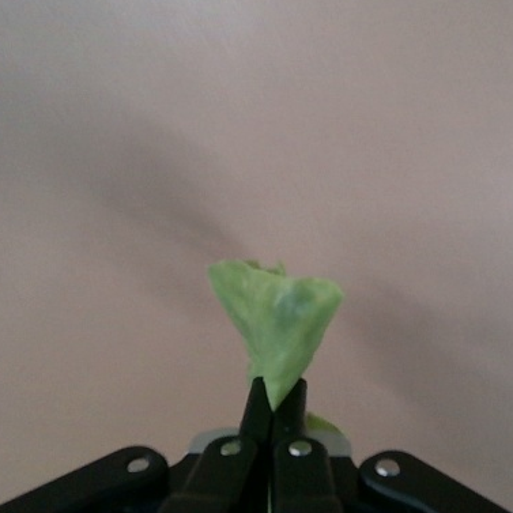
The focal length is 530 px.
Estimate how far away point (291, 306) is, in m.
0.146
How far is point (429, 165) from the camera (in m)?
0.308
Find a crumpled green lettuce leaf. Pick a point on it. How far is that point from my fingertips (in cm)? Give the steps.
Where the fingertips would meet: at (278, 425), depth: about 16.4 cm
Crumpled green lettuce leaf: at (276, 319), depth: about 14.7 cm
Ahead = object depth - fingertip depth = 14.7 - 16.4 = -1.7 cm
Right of the fingertips: about 0.1 cm
Down from the fingertips: about -3.6 cm
Total distance = sqrt(ahead^2 + right^2 + down^2) = sqrt((-1.7)^2 + 0.1^2 + (-3.6)^2) = 4.0 cm
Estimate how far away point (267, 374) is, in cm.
14.8
